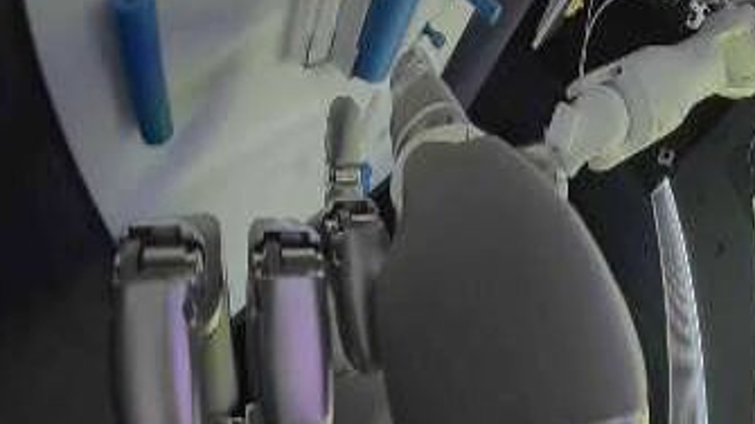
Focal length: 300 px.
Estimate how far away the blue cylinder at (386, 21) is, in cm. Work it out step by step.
Actual size ~ 2.4 cm
Opposite edges: (367, 14), (407, 29)
Apparent size = sqrt((407 - 367)**2 + (29 - 14)**2) = 43 px
Distance = focal length * actual size / apparent size = 300 * 2.4 / 43 = 16.7 cm
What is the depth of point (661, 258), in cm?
199.6
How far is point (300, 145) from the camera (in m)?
0.220
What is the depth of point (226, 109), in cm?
13.8
